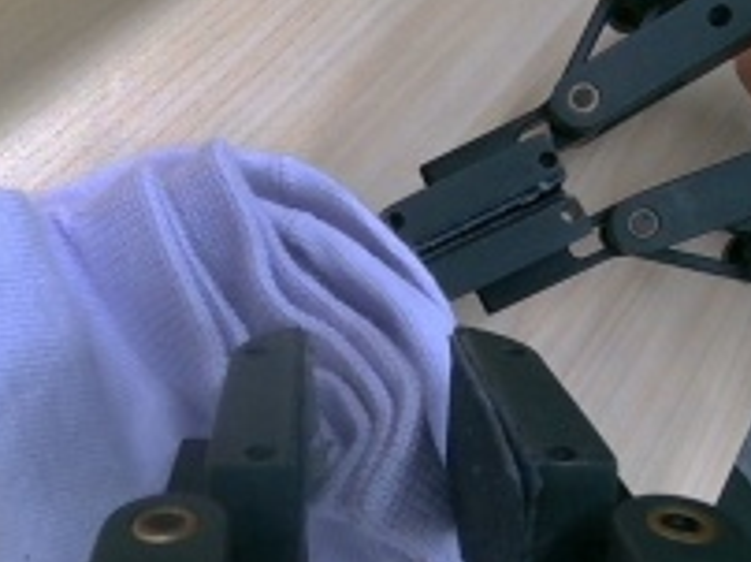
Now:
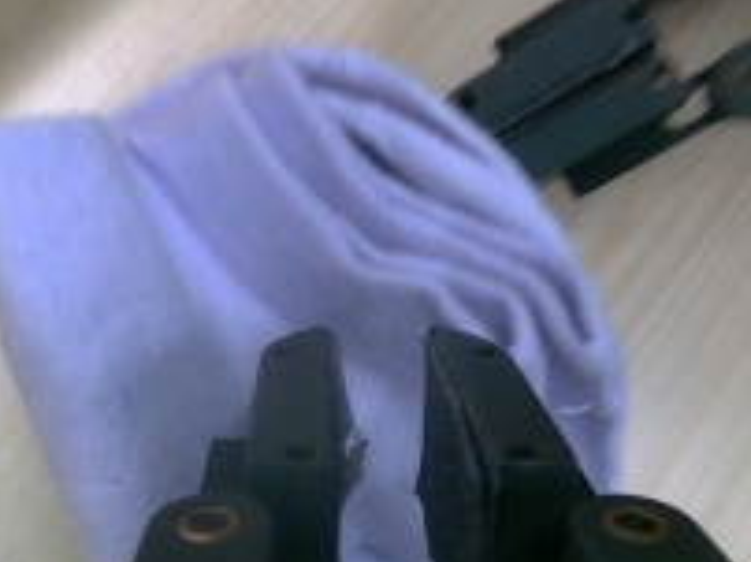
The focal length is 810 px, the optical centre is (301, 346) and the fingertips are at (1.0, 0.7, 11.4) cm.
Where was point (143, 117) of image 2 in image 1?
[69, 198]
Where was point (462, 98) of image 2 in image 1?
[392, 216]
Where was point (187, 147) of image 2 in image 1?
[110, 231]
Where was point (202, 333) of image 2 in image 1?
[114, 411]
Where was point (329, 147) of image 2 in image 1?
[258, 245]
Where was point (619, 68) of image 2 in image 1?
[535, 203]
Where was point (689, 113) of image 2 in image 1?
[586, 248]
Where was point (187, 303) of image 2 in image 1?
[101, 380]
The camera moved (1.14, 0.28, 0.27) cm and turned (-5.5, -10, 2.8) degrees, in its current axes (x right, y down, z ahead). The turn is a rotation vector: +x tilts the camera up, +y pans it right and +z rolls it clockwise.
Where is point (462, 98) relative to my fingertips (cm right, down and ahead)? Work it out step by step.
Match in image 1: (392, 216)
Lens distortion: small
Corrected for the turn = (392, 216) rotated by (5.5, 10, -2.8) degrees = (534, 120)
Shift in x = 534 − 462 = 72 px
Pixels from centre = 534 − 301 = 233 px
Depth = (focal length × move right − pixels from centre × move ahead) ÷ shift = (810 × 1.14 − 233 × 0.27) ÷ 72 = (923.4 − 62.91) ÷ 72 = 860.49 ÷ 72 = 12.0 cm
Right of the camera = (x − centre x) × depth ÷ focal length = (462 − 301) × 12.0 ÷ 810 = 2.4 cm
Down from the camera = (y − centre y) × depth ÷ focal length = (98 − 346) × 12.0 ÷ 810 = -3.7 cm
From the fingertips = (right, down, depth) − fingertips = (2.4, -3.7, 12.0) − (1.0, 0.7, 11.4) = (1.4, -4.4, 0.6) cm
Between the fingers? no
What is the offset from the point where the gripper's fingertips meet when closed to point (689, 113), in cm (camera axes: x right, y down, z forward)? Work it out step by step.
Match in image 1: (586, 248)
Lens distortion: small
Corrected for the turn = (586, 248) rotated by (5.5, 10, -2.8) degrees = (756, 137)
Shift in x = 756 − 689 = 67 px
Pixels from centre = 756 − 301 = 455 px
Depth = (focal length × move right − pixels from centre × move ahead) ÷ shift = (810 × 1.14 − 455 × 0.27) ÷ 67 = (923.4 − 122.85) ÷ 67 = 800.55 ÷ 67 = 11.9 cm
Right of the camera = (x − centre x) × depth ÷ focal length = (689 − 301) × 11.9 ÷ 810 = 5.7 cm
Down from the camera = (y − centre y) × depth ÷ focal length = (113 − 346) × 11.9 ÷ 810 = -3.4 cm
From the fingertips = (right, down, depth) − fingertips = (5.7, -3.4, 11.9) − (1.0, 0.7, 11.4) = (4.7, -4.1, 0.5) cm
Between the fingers? no
